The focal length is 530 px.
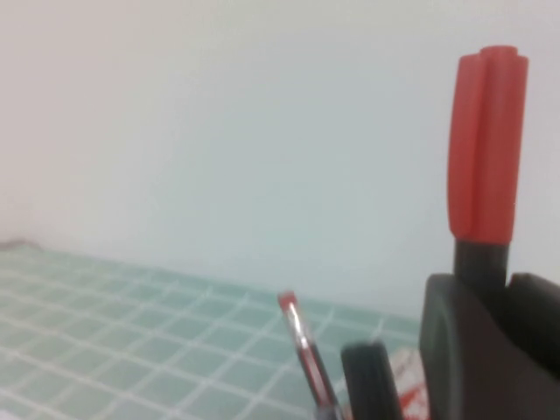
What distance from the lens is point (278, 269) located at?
2.083 ft

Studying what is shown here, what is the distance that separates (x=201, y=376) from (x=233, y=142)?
10.51 inches

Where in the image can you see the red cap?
(488,144)

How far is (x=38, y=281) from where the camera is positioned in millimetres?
756

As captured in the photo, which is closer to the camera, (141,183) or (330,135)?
(330,135)

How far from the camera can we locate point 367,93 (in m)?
0.513

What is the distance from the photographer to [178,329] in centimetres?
57.2

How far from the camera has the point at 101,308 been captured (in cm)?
64.6

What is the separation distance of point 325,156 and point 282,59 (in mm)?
109

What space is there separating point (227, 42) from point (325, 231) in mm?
232

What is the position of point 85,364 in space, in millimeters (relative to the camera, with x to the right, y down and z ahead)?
(-183, 146, 521)

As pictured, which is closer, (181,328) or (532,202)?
(532,202)

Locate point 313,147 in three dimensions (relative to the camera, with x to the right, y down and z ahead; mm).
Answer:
(43, -73, 559)

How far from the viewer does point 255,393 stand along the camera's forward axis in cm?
44.4

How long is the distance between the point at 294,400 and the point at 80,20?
0.535m

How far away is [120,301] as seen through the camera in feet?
2.161

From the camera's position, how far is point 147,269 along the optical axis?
2.480 feet
